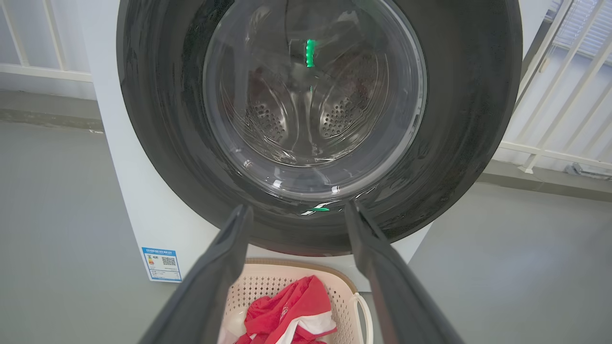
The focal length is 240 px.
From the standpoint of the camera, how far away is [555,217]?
102.3 cm

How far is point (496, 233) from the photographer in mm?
865

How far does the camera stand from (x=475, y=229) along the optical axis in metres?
0.871

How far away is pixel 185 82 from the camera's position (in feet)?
0.945

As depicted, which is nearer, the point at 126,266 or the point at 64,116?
the point at 126,266

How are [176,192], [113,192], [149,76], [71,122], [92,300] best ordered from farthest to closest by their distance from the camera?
[71,122]
[113,192]
[92,300]
[176,192]
[149,76]

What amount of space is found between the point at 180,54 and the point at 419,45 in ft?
0.939

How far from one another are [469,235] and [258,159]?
84.6 centimetres

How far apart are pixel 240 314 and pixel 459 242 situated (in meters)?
0.733

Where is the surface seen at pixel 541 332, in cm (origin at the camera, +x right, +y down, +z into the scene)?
(58.7, 41.2, 53.7)

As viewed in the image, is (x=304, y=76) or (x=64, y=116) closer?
(x=304, y=76)

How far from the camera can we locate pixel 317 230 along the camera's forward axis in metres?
0.390

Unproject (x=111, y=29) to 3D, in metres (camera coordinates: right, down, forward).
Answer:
(-0.219, -0.156, 0.253)

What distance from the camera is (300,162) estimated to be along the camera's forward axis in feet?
1.291

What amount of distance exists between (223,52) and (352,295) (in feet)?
1.503

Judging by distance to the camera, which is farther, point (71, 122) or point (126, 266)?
point (71, 122)

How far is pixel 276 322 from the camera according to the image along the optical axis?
404mm

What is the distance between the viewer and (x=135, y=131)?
29.2cm

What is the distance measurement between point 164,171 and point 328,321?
369mm

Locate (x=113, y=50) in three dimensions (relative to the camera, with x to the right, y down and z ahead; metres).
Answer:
(-0.224, -0.136, 0.263)

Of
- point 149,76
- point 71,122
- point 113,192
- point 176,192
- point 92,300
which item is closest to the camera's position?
point 149,76

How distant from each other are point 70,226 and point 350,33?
811mm

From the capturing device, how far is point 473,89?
10.78 inches
